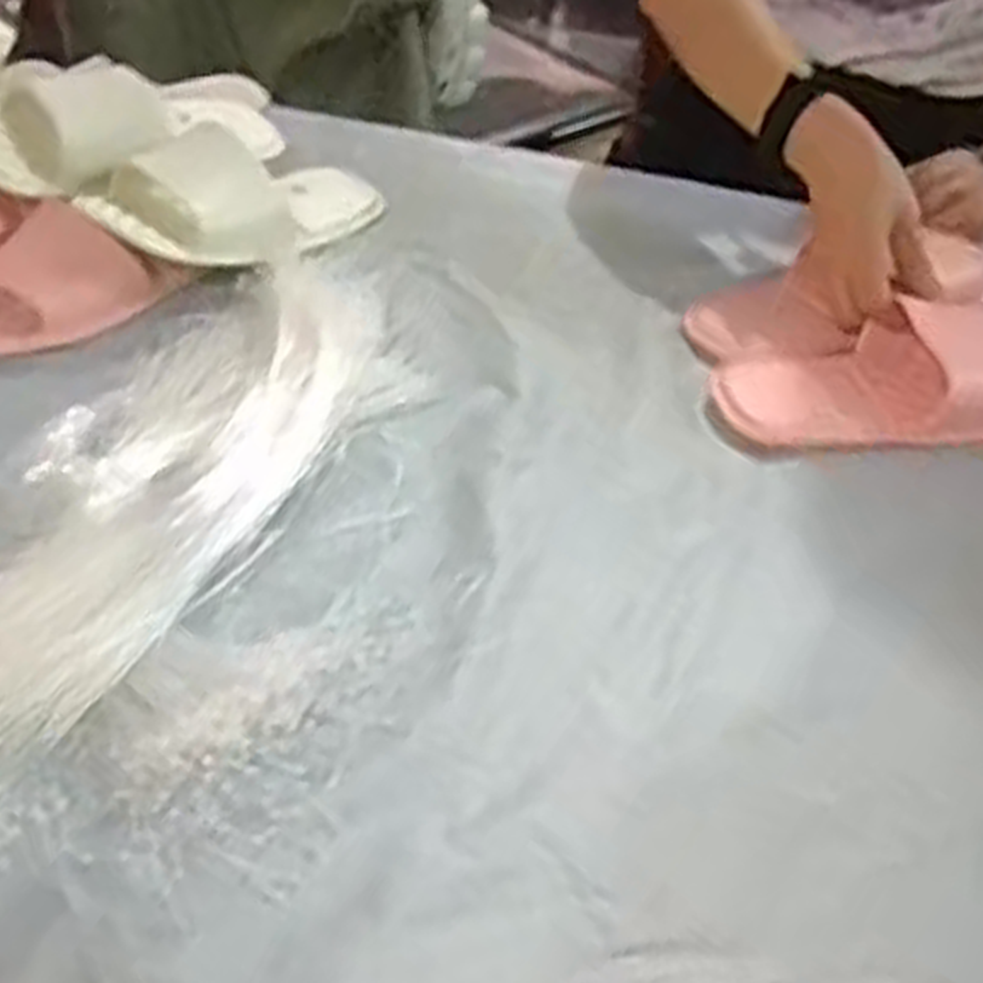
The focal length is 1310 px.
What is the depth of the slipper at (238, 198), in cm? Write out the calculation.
Edges: (74, 198), (383, 212)
Physical span parallel to the image plane ≈ 21.9 cm
Apparent span = √((383 - 74)² + (212 - 198)²) = 309 px
Distance = focal length · physical span / apparent span = 1310 · 21.9 / 309 = 92.8 cm
